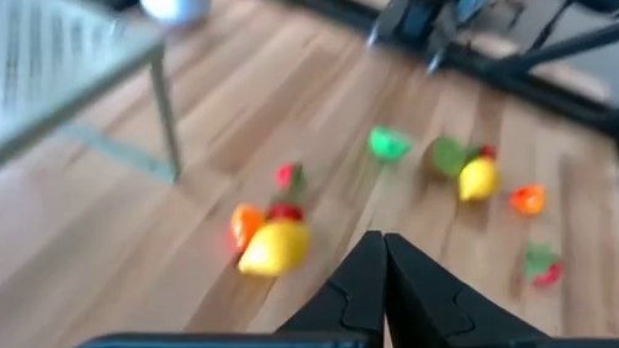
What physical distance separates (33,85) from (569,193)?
552 millimetres

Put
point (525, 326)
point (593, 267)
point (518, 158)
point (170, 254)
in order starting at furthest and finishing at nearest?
point (518, 158), point (593, 267), point (170, 254), point (525, 326)

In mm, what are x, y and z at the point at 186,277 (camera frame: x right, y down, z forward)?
(-101, 85, 336)

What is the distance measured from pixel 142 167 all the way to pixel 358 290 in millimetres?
373

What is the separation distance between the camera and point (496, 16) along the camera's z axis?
2834 millimetres

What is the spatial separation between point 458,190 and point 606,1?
1.62 m

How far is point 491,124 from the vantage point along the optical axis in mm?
554

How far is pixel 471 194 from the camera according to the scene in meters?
0.43

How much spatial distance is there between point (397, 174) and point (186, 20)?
359 millimetres

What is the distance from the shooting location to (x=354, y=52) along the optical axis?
0.61 meters

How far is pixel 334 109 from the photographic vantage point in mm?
514

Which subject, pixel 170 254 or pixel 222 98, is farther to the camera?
pixel 222 98

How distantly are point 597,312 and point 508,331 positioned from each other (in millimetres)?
428

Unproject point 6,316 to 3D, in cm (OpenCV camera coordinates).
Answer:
(-21.4, 10.1, 29.6)

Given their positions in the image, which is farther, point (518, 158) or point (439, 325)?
point (518, 158)

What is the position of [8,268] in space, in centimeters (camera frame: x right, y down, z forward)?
(-22.8, 7.2, 31.8)

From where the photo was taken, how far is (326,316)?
0.06m

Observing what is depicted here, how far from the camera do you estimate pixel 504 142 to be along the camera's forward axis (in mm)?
531

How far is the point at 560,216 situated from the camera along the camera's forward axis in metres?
0.45

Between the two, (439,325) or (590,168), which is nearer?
(439,325)

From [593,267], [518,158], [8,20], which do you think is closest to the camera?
[8,20]

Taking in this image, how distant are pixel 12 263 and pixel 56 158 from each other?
0.11 meters

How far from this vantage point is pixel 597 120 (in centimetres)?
57.4
